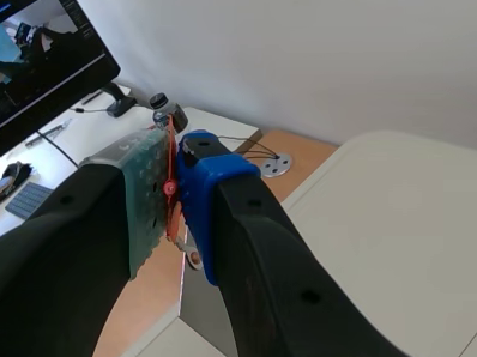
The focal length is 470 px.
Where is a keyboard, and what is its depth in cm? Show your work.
Position in the image: (34, 194)
Edge pixels: (13, 214), (41, 186)
Apparent size = sqrt((41 - 13)**2 + (214 - 186)**2) = 40 px
Physical size ~ 11.4 cm
Distance = focal length * physical size / apparent size = 470 * 11.4 / 40 = 133.9 cm
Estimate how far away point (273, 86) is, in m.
1.052
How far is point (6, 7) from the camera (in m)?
1.277
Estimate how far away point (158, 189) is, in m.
0.123
